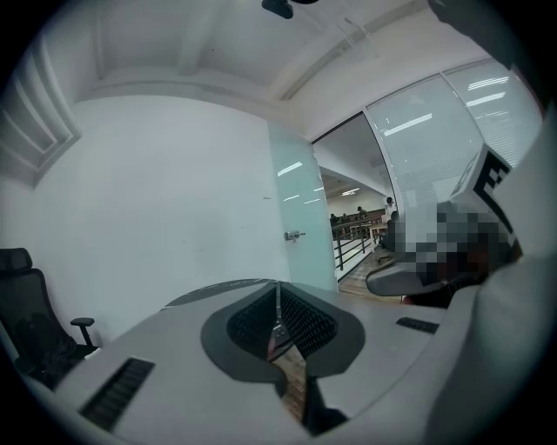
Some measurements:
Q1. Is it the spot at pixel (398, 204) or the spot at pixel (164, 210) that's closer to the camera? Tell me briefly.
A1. The spot at pixel (164, 210) is nearer the lens.

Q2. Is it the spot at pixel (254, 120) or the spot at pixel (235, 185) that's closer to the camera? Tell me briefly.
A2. The spot at pixel (235, 185) is nearer the lens.

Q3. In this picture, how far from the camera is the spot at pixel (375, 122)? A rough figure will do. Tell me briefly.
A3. Close to 112 centimetres.

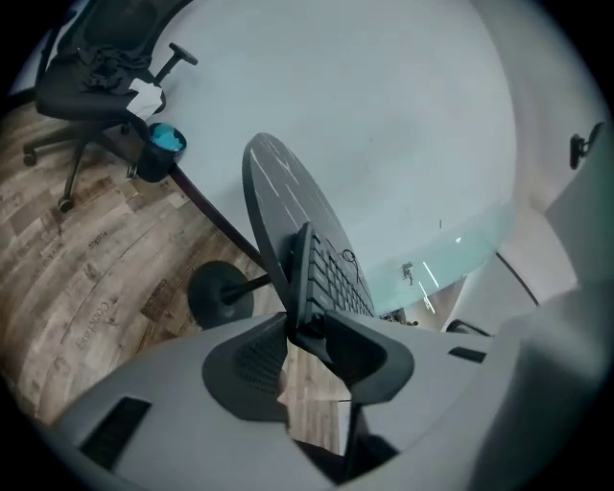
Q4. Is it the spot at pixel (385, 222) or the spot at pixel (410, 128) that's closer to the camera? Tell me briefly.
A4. The spot at pixel (410, 128) is nearer the lens.

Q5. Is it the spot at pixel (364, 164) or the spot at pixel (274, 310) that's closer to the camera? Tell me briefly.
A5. The spot at pixel (364, 164) is nearer the lens.

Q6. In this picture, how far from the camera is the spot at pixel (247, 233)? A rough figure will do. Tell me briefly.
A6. Close to 94 centimetres.

